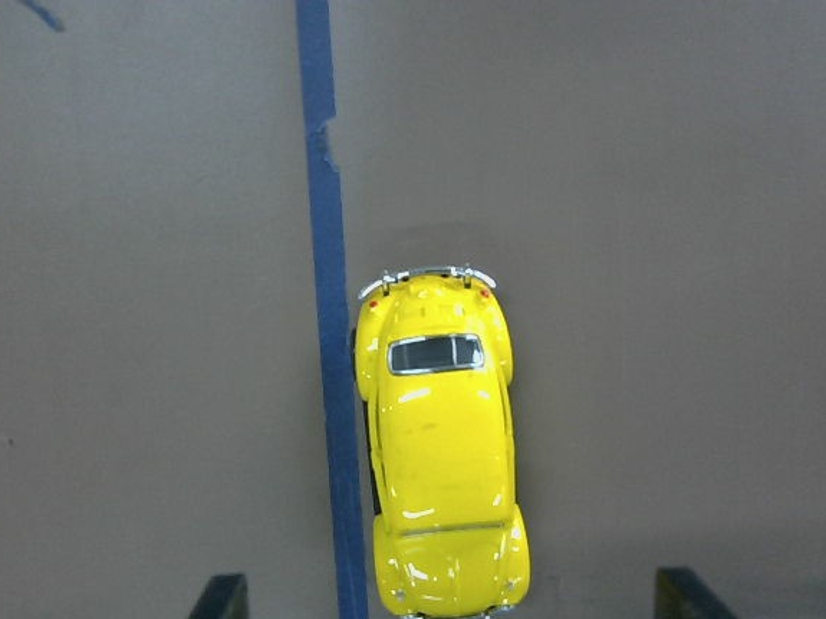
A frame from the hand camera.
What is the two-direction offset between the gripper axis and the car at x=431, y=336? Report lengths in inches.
0.1 in left, 2.2 in up.
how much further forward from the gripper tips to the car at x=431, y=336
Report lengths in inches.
About 1.3 in.
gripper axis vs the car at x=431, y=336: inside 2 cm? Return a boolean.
False
